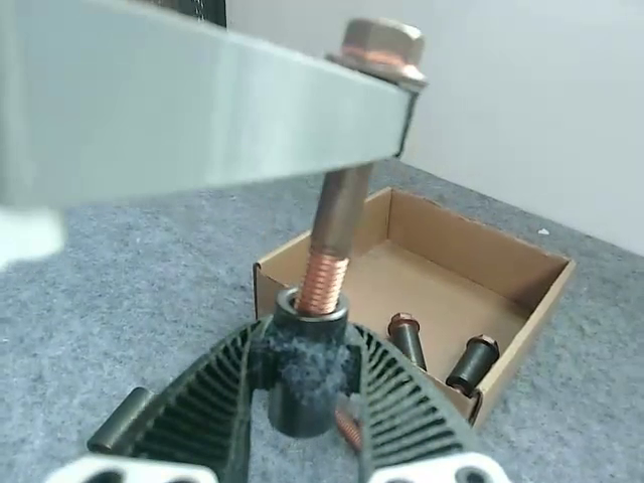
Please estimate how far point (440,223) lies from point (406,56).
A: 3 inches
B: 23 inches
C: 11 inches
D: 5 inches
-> C
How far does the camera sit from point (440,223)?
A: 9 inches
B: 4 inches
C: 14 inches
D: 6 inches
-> C
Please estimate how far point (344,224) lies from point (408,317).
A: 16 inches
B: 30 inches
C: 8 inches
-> C
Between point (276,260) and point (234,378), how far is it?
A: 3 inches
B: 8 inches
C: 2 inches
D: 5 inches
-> B
